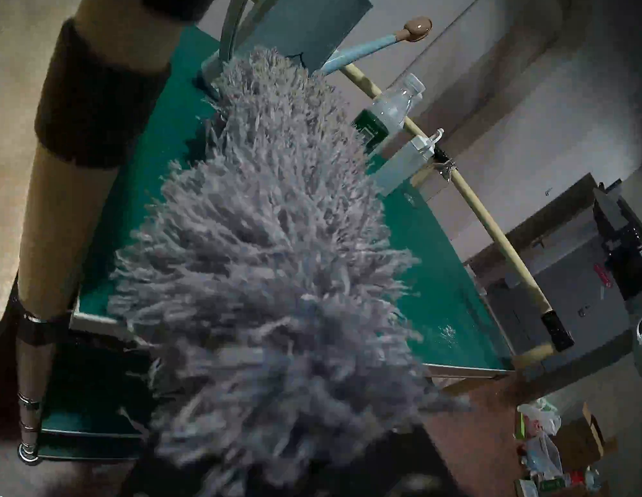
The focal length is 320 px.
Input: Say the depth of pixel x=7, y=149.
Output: 17.5 cm
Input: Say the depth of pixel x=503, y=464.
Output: 198.9 cm
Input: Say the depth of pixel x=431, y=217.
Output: 84.4 cm
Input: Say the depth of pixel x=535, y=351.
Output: 59.0 cm
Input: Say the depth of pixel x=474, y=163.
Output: 218.2 cm
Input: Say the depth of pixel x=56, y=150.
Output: 7.7 cm
